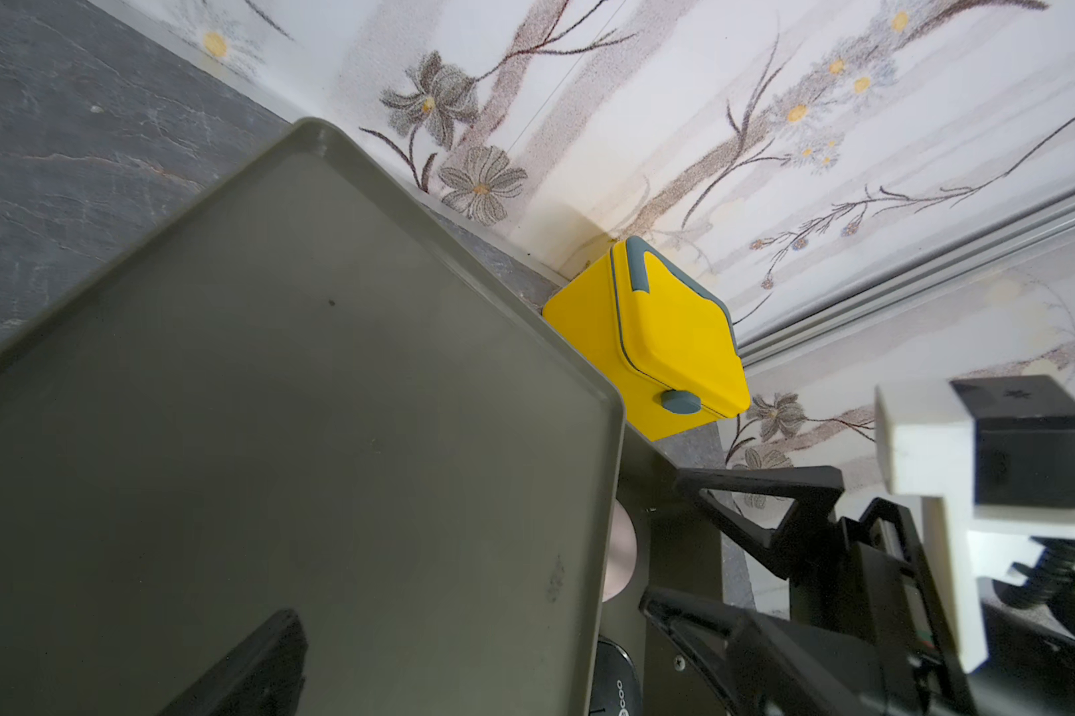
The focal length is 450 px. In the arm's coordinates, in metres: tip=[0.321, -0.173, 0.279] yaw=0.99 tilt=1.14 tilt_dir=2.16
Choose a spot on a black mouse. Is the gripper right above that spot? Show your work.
Black mouse: at (612, 713)
Going straight down, the gripper lands at: (382, 639)
Error right in the image: about 0.138 m
Error up in the image: about -0.027 m
Image right, in the arm's axes = (cos(yaw), sin(yaw)) = (cos(0.99), sin(0.99)) = (0.549, 0.836)
Image up, in the arm's axes = (-sin(yaw), cos(yaw)) = (-0.836, 0.549)
Move = error right * image right + error up * image up = 0.138 * (0.549, 0.836) + (-0.027) * (-0.836, 0.549) = (0.098, 0.101) m
New position = tip + move = (0.321, -0.173) + (0.098, 0.101) = (0.419, -0.072) m
Distance to move = sqrt(0.098^2 + 0.101^2) = 0.141 m
Lined up (within 0.02 m)? 0.141 >= 0.02, so no
